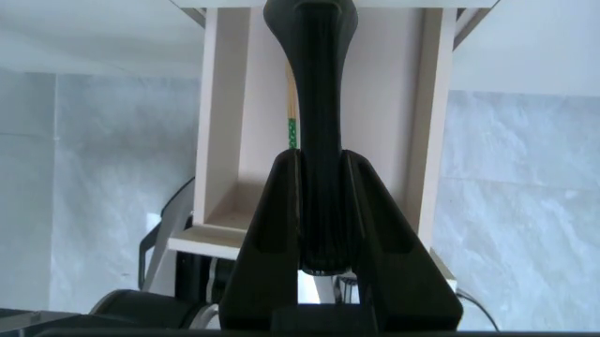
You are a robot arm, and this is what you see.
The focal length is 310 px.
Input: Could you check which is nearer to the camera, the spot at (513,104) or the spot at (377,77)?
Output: the spot at (377,77)
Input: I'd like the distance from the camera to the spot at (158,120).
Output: 41.8 inches
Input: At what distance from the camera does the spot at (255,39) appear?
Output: 22.4 inches
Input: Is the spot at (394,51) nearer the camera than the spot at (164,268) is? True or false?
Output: true
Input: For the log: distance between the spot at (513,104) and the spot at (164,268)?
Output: 40.0 inches
